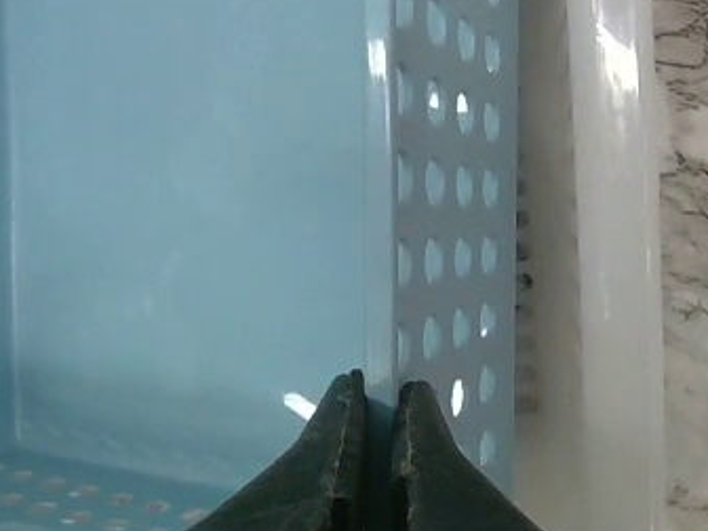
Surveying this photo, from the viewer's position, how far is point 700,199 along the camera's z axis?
0.750ft

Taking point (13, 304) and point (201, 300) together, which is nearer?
point (201, 300)

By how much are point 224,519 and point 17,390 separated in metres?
0.24

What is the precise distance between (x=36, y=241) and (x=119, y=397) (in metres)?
0.06

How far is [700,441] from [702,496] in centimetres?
1.7

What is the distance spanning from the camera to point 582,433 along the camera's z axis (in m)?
0.25

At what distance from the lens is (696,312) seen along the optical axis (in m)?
0.23

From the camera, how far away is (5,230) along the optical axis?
0.988ft

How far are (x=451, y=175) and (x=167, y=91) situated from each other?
136 mm

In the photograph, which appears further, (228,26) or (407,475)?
(228,26)

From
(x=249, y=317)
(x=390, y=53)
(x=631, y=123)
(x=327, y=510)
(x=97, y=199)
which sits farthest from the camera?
(x=97, y=199)

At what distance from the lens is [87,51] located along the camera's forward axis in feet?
0.94

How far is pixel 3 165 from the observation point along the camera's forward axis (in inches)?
11.85

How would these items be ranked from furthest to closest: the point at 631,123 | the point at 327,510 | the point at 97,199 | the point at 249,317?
the point at 97,199 → the point at 249,317 → the point at 631,123 → the point at 327,510

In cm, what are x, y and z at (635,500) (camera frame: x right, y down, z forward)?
(8.6, 7.2, 24.3)

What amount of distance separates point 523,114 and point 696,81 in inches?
2.00

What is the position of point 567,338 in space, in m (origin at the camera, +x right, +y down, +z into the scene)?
(0.066, 0.022, 0.249)

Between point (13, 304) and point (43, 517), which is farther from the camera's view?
point (13, 304)

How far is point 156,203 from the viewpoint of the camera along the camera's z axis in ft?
0.90

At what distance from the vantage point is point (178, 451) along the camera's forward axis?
0.892 feet

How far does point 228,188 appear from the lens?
10.22 inches

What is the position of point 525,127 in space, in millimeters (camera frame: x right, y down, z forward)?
(53, -42, 250)

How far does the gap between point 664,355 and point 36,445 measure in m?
0.22
